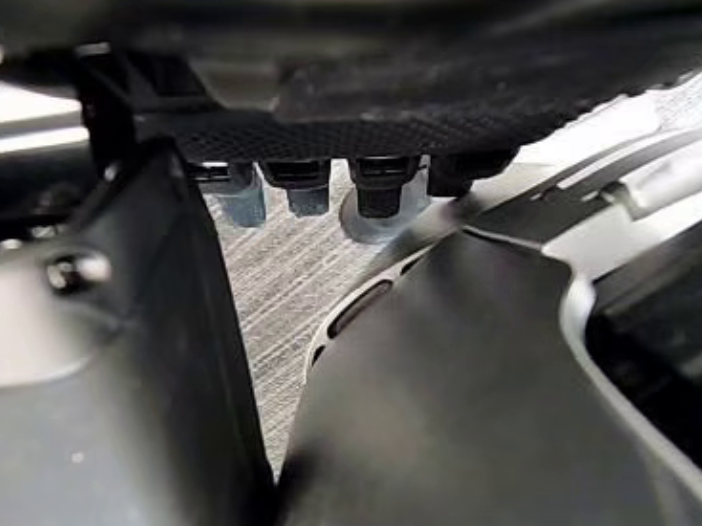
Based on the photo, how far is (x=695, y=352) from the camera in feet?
0.211

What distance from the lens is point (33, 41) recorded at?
50 millimetres

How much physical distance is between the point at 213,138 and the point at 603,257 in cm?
7.8

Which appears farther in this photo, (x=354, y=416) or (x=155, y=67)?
(x=354, y=416)

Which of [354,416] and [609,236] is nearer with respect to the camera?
[354,416]

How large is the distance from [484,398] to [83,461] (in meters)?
0.043

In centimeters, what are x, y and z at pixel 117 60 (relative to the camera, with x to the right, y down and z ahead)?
(-2.1, -1.8, 5.5)

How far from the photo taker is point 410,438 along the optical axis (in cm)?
6.7

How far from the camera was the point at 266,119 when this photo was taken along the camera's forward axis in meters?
0.074

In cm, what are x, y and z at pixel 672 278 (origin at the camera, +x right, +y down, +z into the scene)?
(4.2, 0.2, 7.8)

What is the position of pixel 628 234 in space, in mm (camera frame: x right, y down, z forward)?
(56, -5, 120)

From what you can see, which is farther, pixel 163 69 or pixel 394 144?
pixel 394 144

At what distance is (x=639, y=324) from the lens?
0.236 feet

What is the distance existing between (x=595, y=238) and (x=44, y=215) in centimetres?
10.1

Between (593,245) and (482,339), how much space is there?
0.174 ft

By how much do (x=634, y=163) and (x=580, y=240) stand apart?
0.029 metres

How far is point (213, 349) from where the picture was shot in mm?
63

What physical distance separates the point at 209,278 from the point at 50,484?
26mm

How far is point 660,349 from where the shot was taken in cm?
6.8

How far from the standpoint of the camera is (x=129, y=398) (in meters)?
0.050

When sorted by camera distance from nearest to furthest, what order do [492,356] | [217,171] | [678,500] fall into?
1. [678,500]
2. [492,356]
3. [217,171]

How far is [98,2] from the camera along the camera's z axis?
0.151 ft

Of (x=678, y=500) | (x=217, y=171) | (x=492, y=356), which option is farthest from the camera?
(x=217, y=171)
